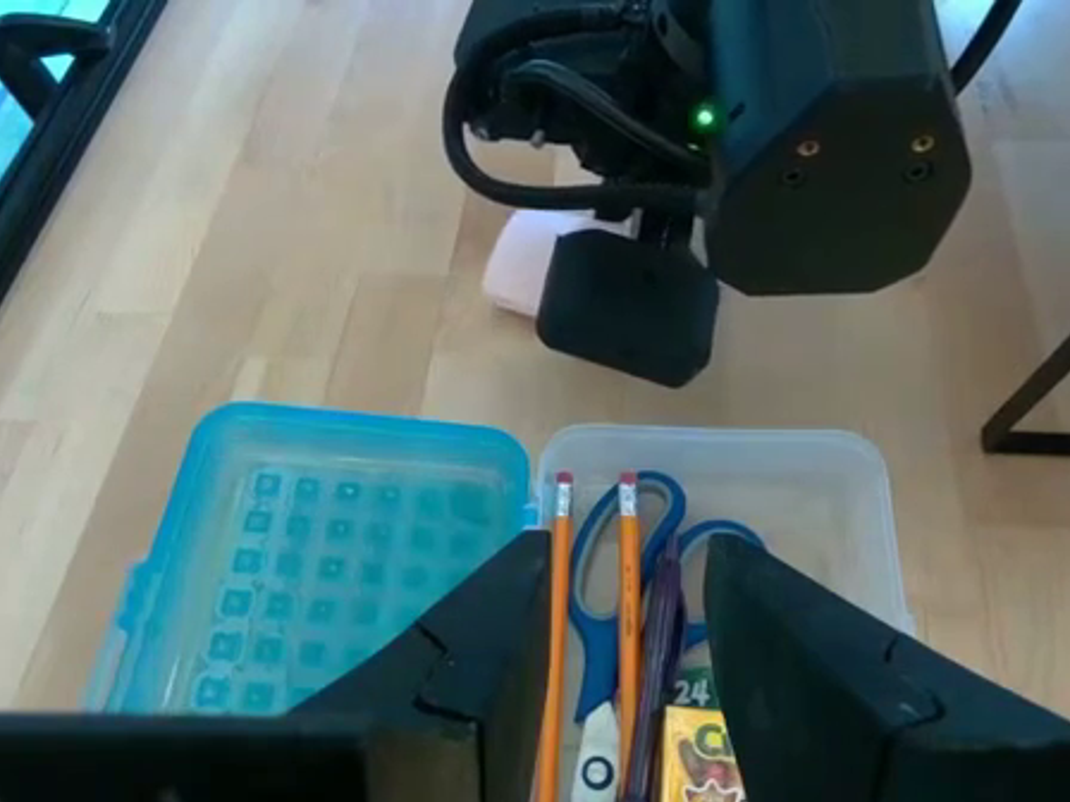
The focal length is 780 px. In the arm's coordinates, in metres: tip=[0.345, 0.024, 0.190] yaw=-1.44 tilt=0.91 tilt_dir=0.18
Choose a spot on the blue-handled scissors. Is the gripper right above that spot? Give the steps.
Blue-handled scissors: pixel (655, 516)
Going straight down, the gripper lands at: (626, 774)
Offset right in the picture ≈ 0.016 m
Offset up in the picture ≈ 0.100 m
Picture right, in the arm's axes = (cos(yaw), sin(yaw)) = (cos(-1.44), sin(-1.44)) = (0.130, -0.991)
Picture up, in the arm's axes = (-sin(yaw), cos(yaw)) = (0.991, 0.130)
Move = offset right × picture right + offset up × picture up = 0.016 × (0.130, -0.991) + 0.100 × (0.991, 0.130) = (0.101, -0.003) m
New position = tip + move = (0.345, 0.024) + (0.101, -0.003) = (0.446, 0.021) m
Length of the move = √(0.101² + (-0.003)²) = 0.101 m
Lined up (within 0.02 m)? 0.101 ≥ 0.02, so no
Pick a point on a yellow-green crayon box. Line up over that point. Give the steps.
Yellow-green crayon box: pixel (698, 776)
Going straight down, the gripper lands at: (626, 774)
Offset right in the picture ≈ 0.022 m
Offset up in the picture ≈ -0.003 m
Picture right, in the arm's axes = (cos(yaw), sin(yaw)) = (cos(-1.44), sin(-1.44)) = (0.130, -0.991)
Picture up, in the arm's axes = (-sin(yaw), cos(yaw)) = (0.991, 0.130)
Move = offset right × picture right + offset up × picture up = 0.022 × (0.130, -0.991) + (-0.003) × (0.991, 0.130) = (0.000, -0.022) m
New position = tip + move = (0.345, 0.024) + (0.000, -0.022) = (0.345, 0.002) m
Length of the move = √(0.000² + (-0.022)²) = 0.022 m
Lined up before moving (within 0.02 m)? 0.022 ≥ 0.02, so no
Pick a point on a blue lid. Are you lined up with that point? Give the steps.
Blue lid: pixel (328, 562)
Going straight down, the gripper lands at: (626, 774)
Offset right in the picture ≈ -0.117 m
Offset up in the picture ≈ 0.082 m
Picture right, in the arm's axes = (cos(yaw), sin(yaw)) = (cos(-1.44), sin(-1.44)) = (0.130, -0.991)
Picture up, in the arm's axes = (-sin(yaw), cos(yaw)) = (0.991, 0.130)
Move = offset right × picture right + offset up × picture up = -0.117 × (0.130, -0.991) + 0.082 × (0.991, 0.130) = (0.066, 0.127) m
New position = tip + move = (0.345, 0.024) + (0.066, 0.127) = (0.411, 0.151) m
Length of the move = √(0.066² + 0.127²) = 0.143 m
Lined up (within 0.02 m)? 0.143 ≥ 0.02, so no
